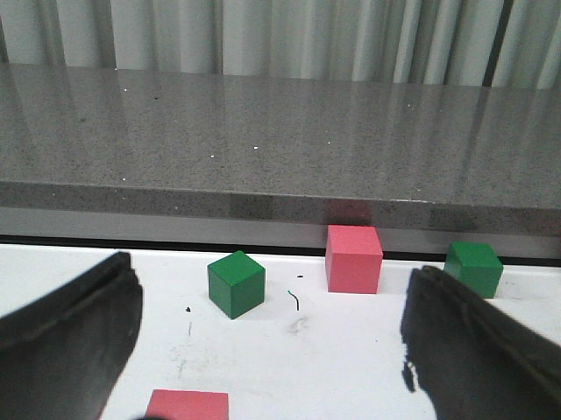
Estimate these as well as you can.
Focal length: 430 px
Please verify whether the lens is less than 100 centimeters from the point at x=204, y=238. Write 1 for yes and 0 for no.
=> 1
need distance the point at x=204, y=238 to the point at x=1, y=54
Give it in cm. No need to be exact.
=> 90 centimeters
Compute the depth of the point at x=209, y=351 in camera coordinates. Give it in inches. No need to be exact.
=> 17 inches
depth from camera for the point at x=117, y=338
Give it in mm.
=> 97 millimeters
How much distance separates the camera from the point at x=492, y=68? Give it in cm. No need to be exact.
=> 110 centimeters
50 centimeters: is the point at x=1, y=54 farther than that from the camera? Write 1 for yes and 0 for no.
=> 1
